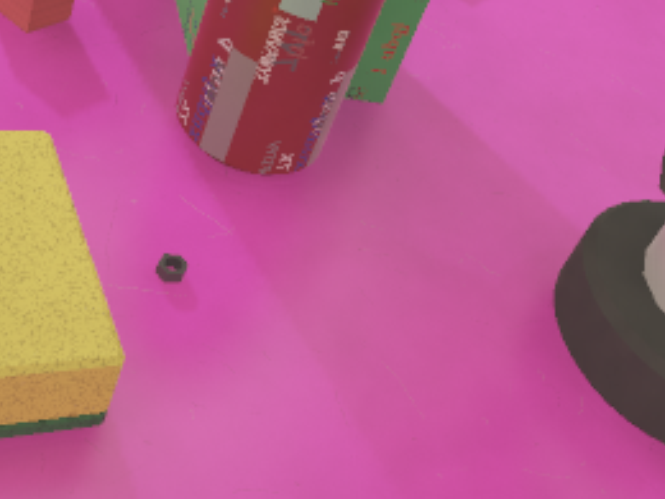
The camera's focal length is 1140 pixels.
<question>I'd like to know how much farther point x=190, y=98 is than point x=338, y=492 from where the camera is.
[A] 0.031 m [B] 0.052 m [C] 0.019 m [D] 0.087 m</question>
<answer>D</answer>
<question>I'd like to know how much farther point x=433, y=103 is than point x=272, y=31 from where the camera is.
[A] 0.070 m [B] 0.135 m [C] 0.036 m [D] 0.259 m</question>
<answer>B</answer>
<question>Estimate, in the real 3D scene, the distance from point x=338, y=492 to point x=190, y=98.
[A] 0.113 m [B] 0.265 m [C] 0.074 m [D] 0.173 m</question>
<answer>D</answer>
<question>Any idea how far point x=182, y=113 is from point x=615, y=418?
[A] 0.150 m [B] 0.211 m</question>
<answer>B</answer>
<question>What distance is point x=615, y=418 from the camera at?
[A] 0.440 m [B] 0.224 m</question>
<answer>A</answer>
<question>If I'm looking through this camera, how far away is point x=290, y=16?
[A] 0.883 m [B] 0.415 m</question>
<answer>B</answer>
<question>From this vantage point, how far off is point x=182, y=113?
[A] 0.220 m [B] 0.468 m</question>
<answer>B</answer>
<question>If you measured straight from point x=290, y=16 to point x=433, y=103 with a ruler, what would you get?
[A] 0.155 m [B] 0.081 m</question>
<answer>A</answer>
